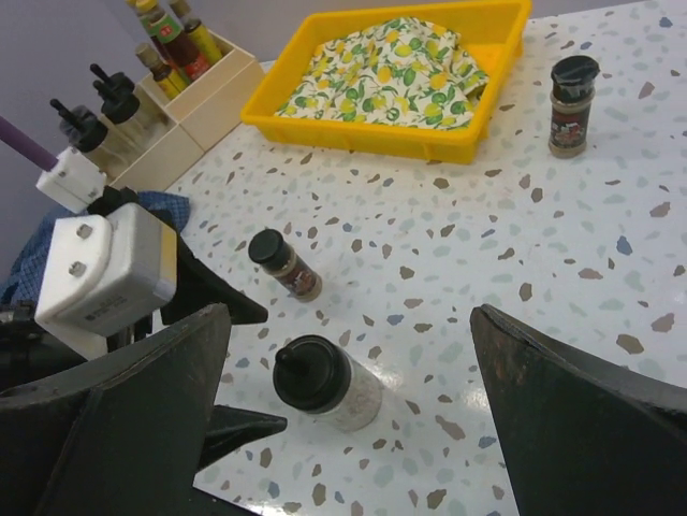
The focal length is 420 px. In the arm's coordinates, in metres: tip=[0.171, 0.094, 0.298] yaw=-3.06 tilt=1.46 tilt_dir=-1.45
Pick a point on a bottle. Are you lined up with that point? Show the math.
Bottle: pixel (318, 378)
Going straight down, the gripper lands at: (469, 448)
Gap right in the picture ≈ -0.095 m
Gap up in the picture ≈ 0.040 m
Picture right, in the arm's axes = (cos(yaw), sin(yaw)) = (cos(-3.06), sin(-3.06)) = (-0.997, -0.082)
Picture up, in the arm's axes = (-sin(yaw), cos(yaw)) = (0.082, -0.997)
Move = gap right * picture right + gap up * picture up = -0.095 * (-0.997, -0.082) + 0.040 * (0.082, -0.997) = (0.098, -0.032) m
Goal = tip + move = (0.171, 0.094) + (0.098, -0.032) = (0.269, 0.062) m
Length of the move = sqrt(0.098^2 + (-0.032)^2) = 0.103 m
Lined up (within 0.02 m)? 0.103 >= 0.02, so no
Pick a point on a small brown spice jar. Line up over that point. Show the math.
Small brown spice jar: pixel (268, 249)
Going straight down, the gripper lands at: (469, 448)
Gap right in the picture ≈ -0.157 m
Gap up in the picture ≈ 0.179 m
Picture right, in the arm's axes = (cos(yaw), sin(yaw)) = (cos(-3.06), sin(-3.06)) = (-0.997, -0.082)
Picture up, in the arm's axes = (-sin(yaw), cos(yaw)) = (0.082, -0.997)
Move = gap right * picture right + gap up * picture up = -0.157 * (-0.997, -0.082) + 0.179 * (0.082, -0.997) = (0.171, -0.166) m
Goal = tip + move = (0.171, 0.094) + (0.171, -0.166) = (0.342, -0.072) m
Length of the move = sqrt(0.171^2 + (-0.166)^2) = 0.238 m
Lined up before the move (within 0.02 m)? 0.238 >= 0.02, so no
